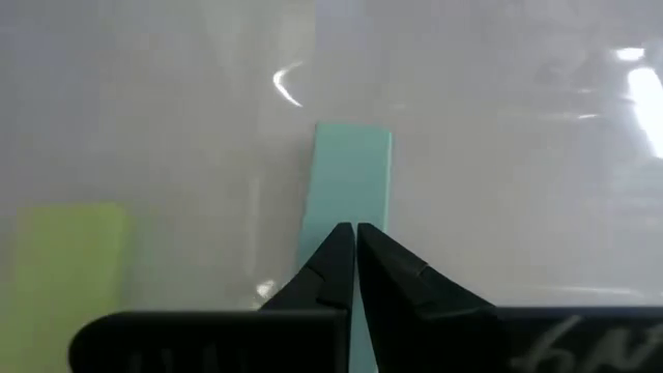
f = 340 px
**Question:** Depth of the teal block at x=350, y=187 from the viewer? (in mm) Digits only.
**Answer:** 115

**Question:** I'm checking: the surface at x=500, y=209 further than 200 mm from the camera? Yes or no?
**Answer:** no

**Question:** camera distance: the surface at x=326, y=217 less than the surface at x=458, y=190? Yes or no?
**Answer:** yes

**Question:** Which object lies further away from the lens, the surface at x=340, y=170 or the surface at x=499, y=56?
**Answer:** surface at x=499, y=56

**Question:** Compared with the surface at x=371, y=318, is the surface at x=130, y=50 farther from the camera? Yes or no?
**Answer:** yes

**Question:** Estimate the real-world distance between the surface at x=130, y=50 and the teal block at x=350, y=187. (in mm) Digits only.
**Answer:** 117

